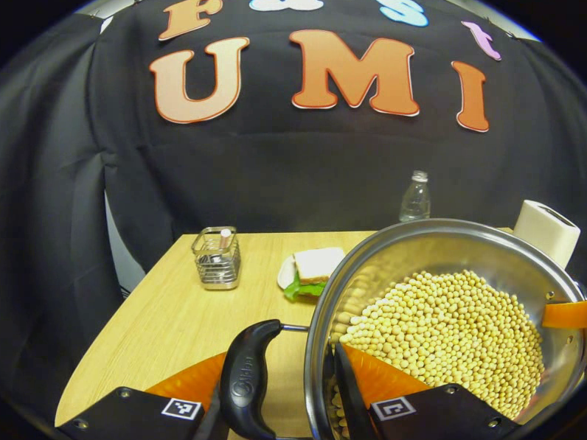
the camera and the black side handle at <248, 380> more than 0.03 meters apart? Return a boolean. True
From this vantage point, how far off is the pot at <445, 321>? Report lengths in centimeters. 14.5 centimeters, roughly.
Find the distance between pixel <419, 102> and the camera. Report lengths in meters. The depth is 0.400 meters.
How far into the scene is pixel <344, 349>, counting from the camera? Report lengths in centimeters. It's roughly 11.1 centimeters from the lens.
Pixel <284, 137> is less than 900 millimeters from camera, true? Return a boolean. True
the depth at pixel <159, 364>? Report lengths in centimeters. Around 17.7 centimeters.
